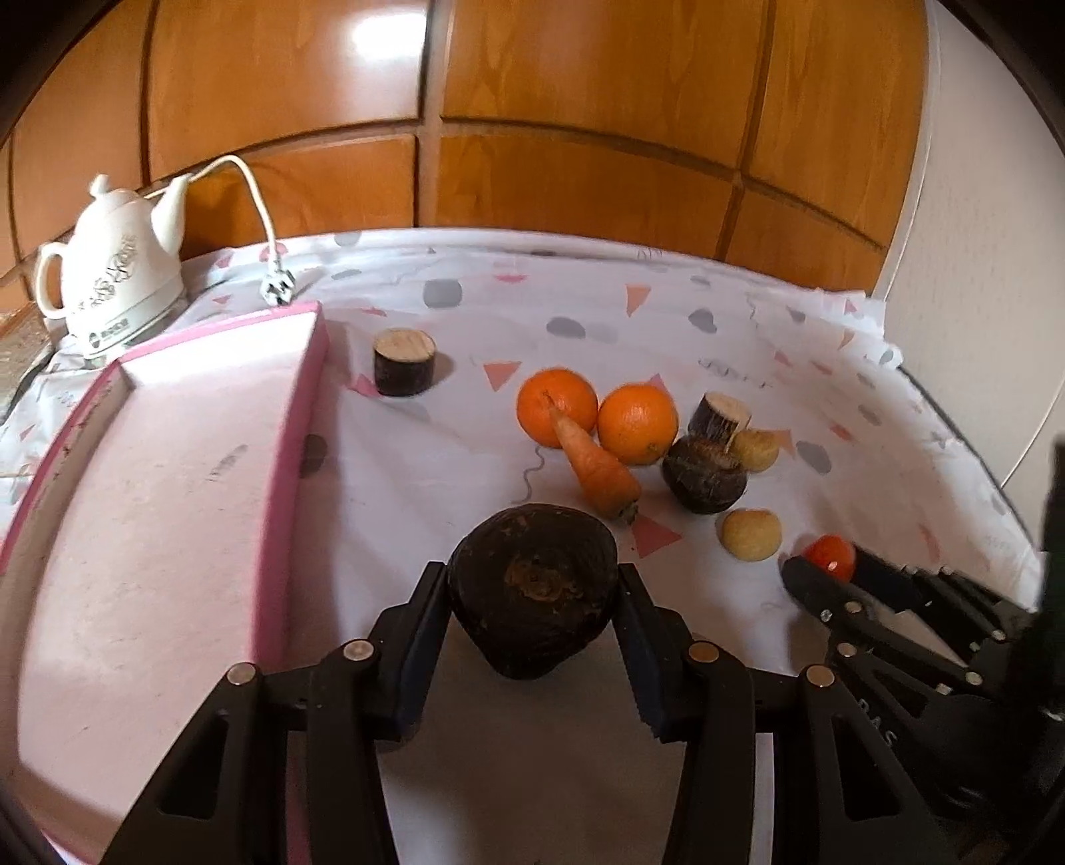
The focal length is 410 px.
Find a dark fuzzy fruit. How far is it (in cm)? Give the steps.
Position in the image: (534, 577)
Edge pixels: (467, 631), (609, 531)
Span in the image = √((609 − 467)² + (631 − 531)²) = 174 px
Physical span ≈ 4.7 cm
Depth = focal length × physical span ÷ span in the image = 410 × 4.7 ÷ 174 = 11.1 cm
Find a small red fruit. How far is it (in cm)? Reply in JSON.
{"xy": [833, 553], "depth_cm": 14.3}
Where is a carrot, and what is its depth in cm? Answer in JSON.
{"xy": [612, 491], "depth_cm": 16.7}
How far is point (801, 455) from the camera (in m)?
0.23
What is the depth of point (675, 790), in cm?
9.1
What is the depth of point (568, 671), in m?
0.12
